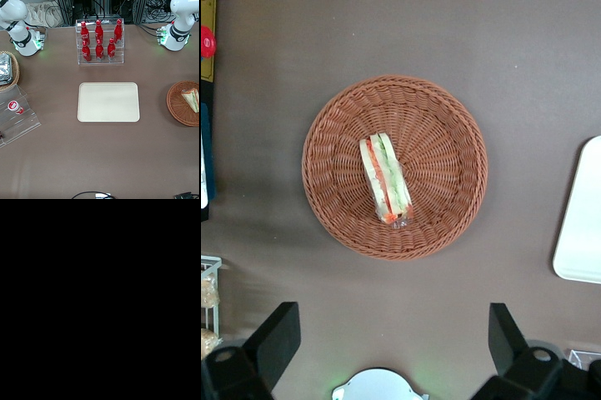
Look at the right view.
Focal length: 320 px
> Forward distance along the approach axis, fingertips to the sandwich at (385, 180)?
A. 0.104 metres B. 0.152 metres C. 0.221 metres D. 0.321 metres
D
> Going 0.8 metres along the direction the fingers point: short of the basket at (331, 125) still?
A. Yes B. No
B
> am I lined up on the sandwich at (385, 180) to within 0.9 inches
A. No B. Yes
A
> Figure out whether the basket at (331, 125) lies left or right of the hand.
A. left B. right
A
